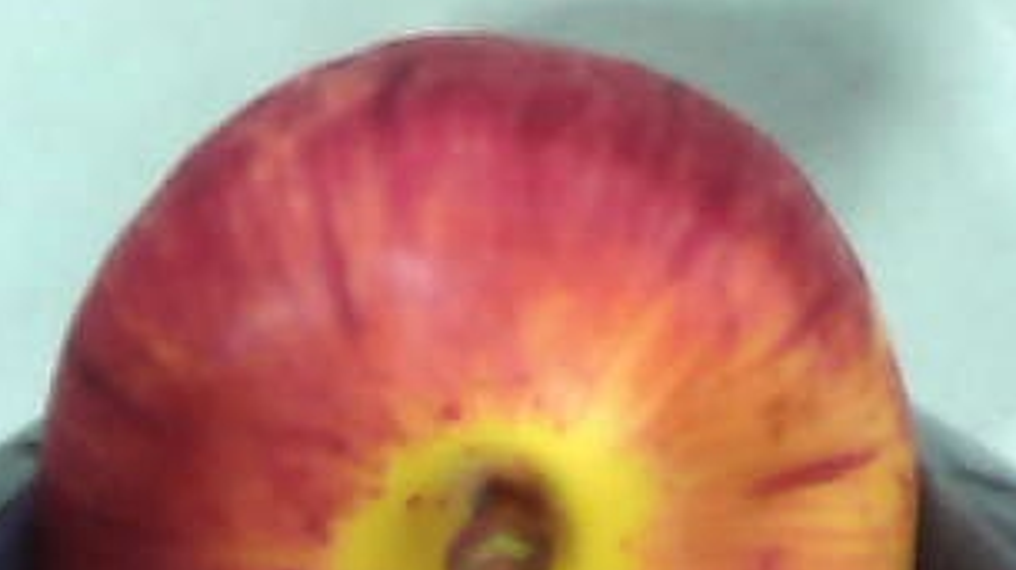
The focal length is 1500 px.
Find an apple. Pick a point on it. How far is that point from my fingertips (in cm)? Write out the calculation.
Where the fingertips would meet: pixel (484, 438), depth: about 13.4 cm
Apple: pixel (478, 478), depth: about 10.3 cm
Forward = object depth - fingertip depth = 10.3 - 13.4 = -3.1 cm
Right of the fingertips: about 0.0 cm
Down from the fingertips: about -0.3 cm
Straight-line distance = sqrt(forward^2 + right^2 + down^2) = sqrt((-3.1)^2 + 0.0^2 + (-0.3)^2) = 3.1 cm
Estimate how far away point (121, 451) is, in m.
0.107
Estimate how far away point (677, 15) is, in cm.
16.7
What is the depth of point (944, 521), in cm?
11.4
